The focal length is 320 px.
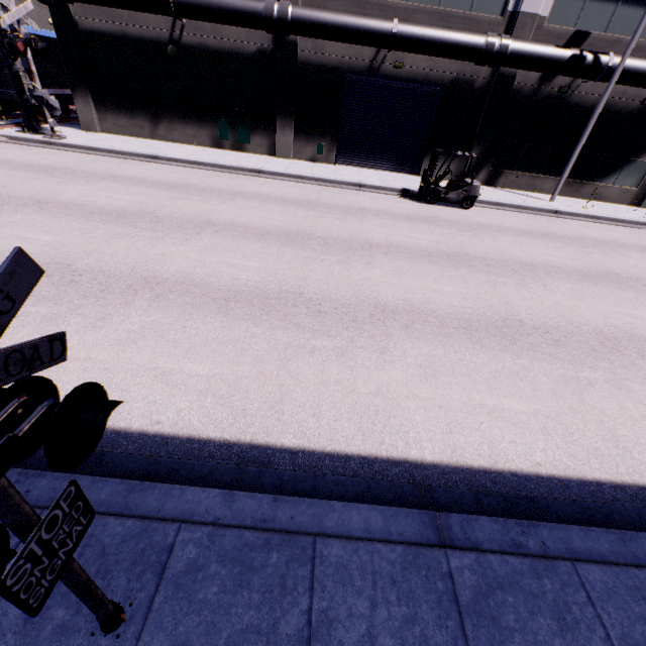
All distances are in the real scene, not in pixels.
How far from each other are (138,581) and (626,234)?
2072cm

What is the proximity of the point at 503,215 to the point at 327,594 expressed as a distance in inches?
656

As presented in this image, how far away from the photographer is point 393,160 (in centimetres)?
1905

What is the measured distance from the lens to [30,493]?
304 cm

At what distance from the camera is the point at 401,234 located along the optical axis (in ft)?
36.7

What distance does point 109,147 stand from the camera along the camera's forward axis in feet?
51.0

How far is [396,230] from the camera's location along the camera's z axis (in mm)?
11461

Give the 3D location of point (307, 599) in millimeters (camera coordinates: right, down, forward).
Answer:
(-129, 2275, 2662)

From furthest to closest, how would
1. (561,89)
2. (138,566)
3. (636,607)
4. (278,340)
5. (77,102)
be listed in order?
(77,102), (561,89), (278,340), (636,607), (138,566)

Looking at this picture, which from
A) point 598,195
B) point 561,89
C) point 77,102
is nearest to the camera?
point 561,89

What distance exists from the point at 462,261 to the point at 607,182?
55.5 feet

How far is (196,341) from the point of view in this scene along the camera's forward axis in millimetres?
5461

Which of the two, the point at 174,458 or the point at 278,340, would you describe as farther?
the point at 278,340

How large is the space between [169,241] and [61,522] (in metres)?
8.01

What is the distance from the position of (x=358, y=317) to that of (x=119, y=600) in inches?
207

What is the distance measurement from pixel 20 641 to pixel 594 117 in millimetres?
23432

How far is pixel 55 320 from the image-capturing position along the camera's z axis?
547 centimetres

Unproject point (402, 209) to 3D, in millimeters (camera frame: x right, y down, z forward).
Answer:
(3400, -4872, 13859)

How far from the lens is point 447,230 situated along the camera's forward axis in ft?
40.0

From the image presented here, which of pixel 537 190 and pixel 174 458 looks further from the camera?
pixel 537 190

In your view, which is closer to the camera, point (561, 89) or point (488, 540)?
point (488, 540)

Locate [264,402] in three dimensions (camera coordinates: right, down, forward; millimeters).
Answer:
(-825, 1126, 4590)

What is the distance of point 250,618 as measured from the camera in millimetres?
2525
